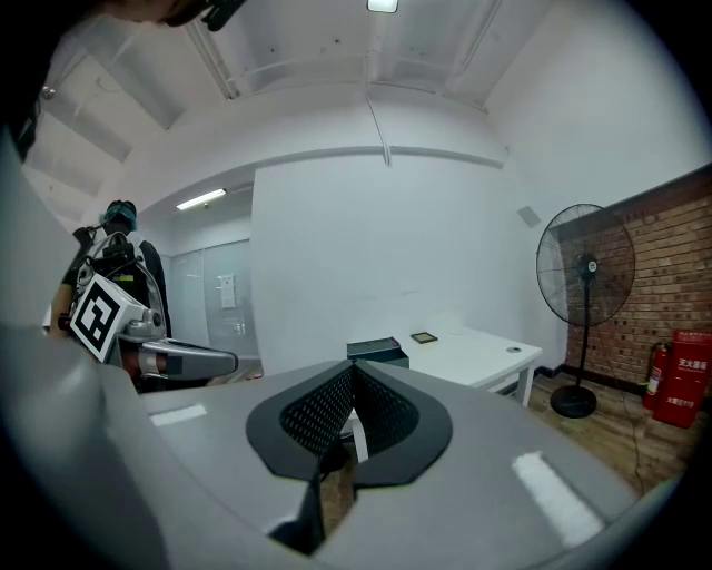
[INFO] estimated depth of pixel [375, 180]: 107.9 cm
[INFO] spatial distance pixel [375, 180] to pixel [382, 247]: 49.8 cm
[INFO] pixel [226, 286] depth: 255.8 cm
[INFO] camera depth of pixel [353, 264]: 102.9 cm
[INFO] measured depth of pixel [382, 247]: 104.4 cm
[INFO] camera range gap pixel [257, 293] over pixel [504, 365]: 52.5 cm
